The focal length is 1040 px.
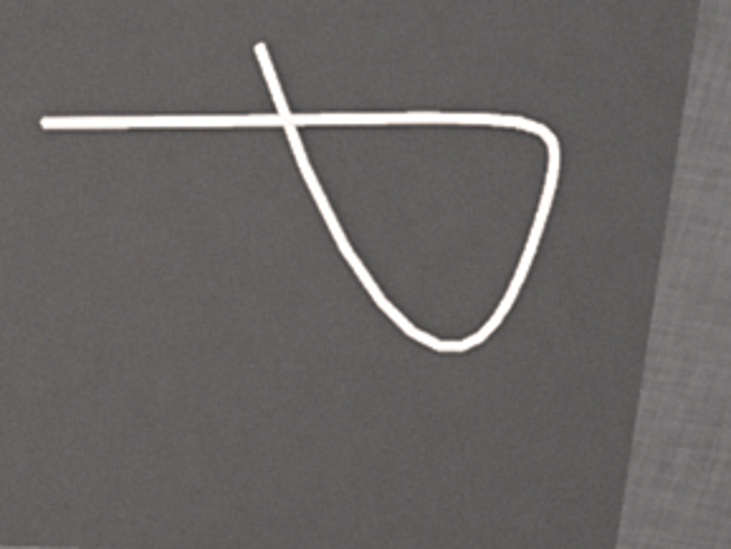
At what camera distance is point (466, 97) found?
1.257ft

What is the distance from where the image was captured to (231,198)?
1.297ft

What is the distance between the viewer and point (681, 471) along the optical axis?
17.31 inches

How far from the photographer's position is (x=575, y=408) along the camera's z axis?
42.8 cm

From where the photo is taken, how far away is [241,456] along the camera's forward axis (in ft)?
1.423

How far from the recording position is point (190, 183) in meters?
0.393

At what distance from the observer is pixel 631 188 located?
1.299 feet
